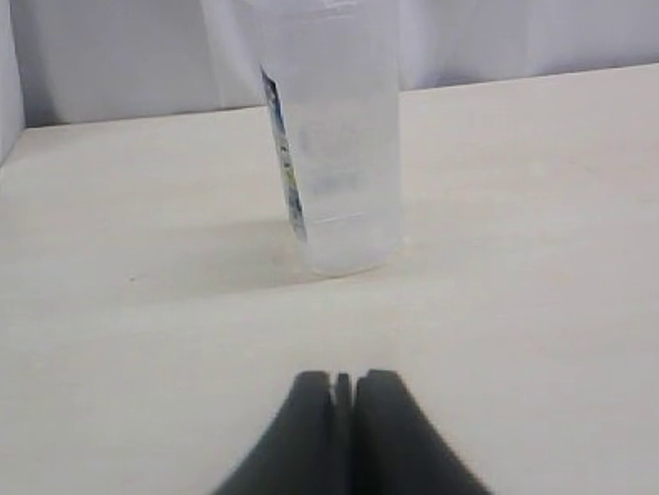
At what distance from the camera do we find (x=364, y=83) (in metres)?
0.41

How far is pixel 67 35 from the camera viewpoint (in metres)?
0.64

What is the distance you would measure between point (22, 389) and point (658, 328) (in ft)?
1.03

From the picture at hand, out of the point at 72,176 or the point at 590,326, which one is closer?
the point at 590,326

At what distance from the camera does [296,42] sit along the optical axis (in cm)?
38.8

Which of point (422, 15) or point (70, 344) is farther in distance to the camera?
point (422, 15)

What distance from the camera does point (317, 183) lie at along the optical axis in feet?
1.43

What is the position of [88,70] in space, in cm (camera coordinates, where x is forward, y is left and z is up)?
(65.5, 18.9, 13.9)

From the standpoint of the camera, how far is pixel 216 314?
446mm

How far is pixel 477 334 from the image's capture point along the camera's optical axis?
40.9 cm

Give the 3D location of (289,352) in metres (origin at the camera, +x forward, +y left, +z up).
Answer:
(0.413, 0.020, -0.053)

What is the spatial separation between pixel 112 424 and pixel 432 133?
0.33m

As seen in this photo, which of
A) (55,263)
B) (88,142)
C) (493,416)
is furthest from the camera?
(88,142)

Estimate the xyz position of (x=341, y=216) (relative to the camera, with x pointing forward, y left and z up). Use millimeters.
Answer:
(449, -6, 17)

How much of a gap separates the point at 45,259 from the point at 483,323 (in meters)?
0.27

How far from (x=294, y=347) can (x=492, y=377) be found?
100mm

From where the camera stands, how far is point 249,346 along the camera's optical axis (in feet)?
1.38

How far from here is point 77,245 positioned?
0.52 metres

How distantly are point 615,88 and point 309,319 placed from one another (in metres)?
0.36

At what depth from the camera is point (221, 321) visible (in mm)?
439

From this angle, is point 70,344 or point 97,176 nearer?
point 70,344

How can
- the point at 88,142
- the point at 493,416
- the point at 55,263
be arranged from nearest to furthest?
the point at 493,416 < the point at 55,263 < the point at 88,142

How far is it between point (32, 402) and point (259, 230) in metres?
0.17
